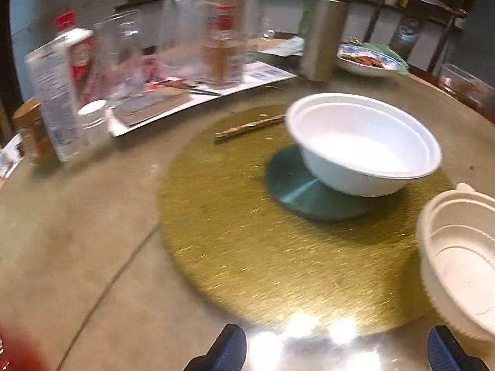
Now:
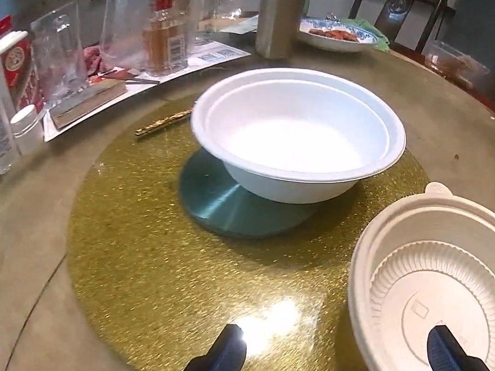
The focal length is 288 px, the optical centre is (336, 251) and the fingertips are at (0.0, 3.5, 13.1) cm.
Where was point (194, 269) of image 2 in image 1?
[286, 242]
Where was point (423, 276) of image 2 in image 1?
[457, 252]
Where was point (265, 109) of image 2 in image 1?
[332, 125]
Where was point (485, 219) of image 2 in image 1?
out of view
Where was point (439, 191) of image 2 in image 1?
[466, 189]
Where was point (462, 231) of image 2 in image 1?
[483, 219]
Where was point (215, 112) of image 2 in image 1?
[301, 123]
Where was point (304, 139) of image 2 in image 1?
[359, 149]
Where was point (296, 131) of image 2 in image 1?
[353, 143]
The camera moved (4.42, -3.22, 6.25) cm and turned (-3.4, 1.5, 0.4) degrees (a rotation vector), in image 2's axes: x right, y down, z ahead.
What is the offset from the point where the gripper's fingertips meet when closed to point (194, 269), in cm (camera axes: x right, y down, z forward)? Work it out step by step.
Match in image 1: (286, 242)
Lens distortion: too large to triangulate
Depth ≈ 16.5 cm
Right of the camera ≈ -9.0 cm
Down from the camera ≈ 1.1 cm
From the fingertips = (right, down, depth) − fingertips = (-9.0, 1.1, 16.5) − (0.0, 3.5, 13.1) = (-9.0, -2.4, 3.4) cm
Between the fingers? no
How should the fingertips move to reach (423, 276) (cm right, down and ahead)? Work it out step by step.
Match in image 1: (457, 252)
Lens distortion: small
Without the rotation = (457, 252) rotated by (3.4, -1.5, -0.4) degrees = (448, 234)
Shift in y = 234 − 276 = -42 px
Pixels from centre = 234 − 251 = -17 px
Depth = (focal length × move down − pixels from centre × move ahead) ÷ shift = (288 × (-3.22) − (-17) × 6.25) ÷ (-42) = (-927.36 − (-106.25)) ÷ (-42) = -821.11 ÷ (-42) = 19.6 cm
Right of the camera ≈ 6.1 cm
Down from the camera ≈ 1.8 cm
From the fingertips = (right, down, depth) − fingertips = (6.1, 1.8, 19.6) − (0.0, 3.5, 13.1) = (6.1, -1.7, 6.5) cm
Between the fingers? no
